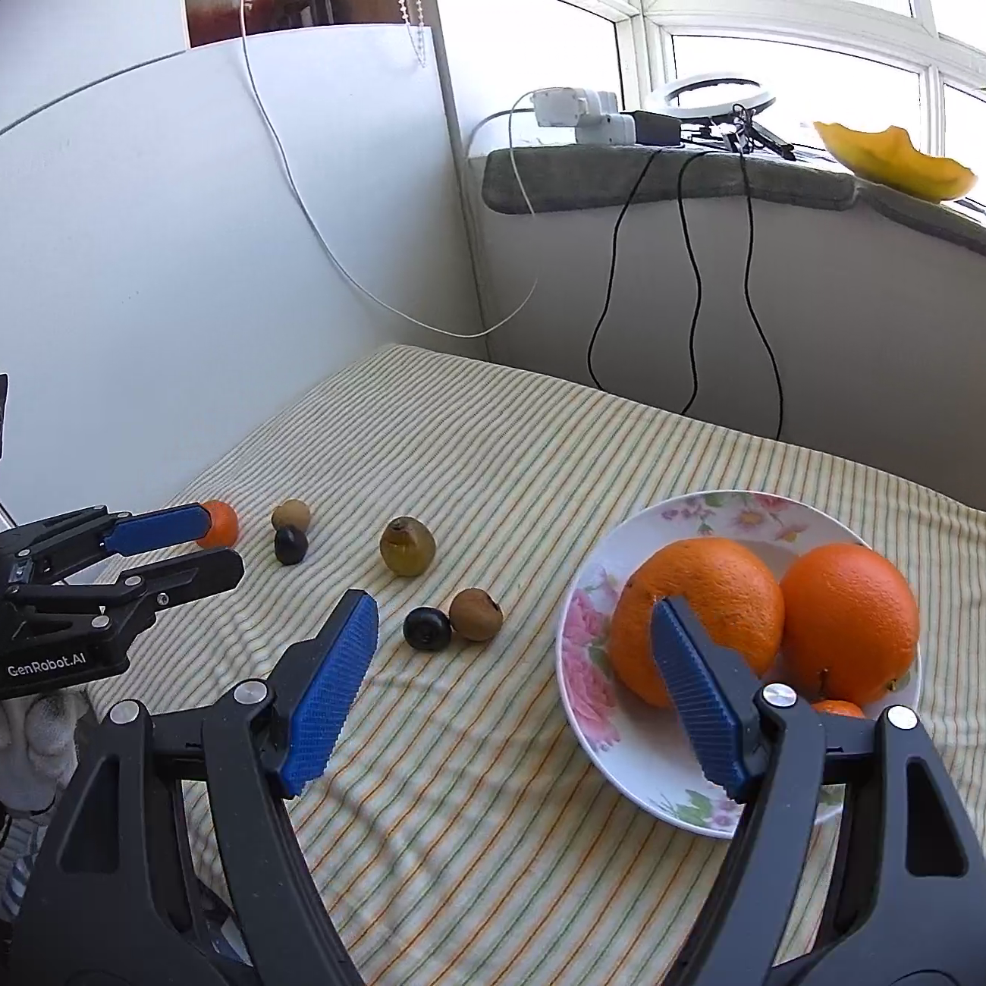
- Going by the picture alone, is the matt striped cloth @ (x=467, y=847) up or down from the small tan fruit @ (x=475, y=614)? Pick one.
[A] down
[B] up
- A
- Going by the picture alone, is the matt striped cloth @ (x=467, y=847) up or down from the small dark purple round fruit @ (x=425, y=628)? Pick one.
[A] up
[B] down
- B
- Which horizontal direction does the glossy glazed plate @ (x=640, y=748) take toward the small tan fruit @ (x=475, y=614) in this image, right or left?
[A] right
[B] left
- B
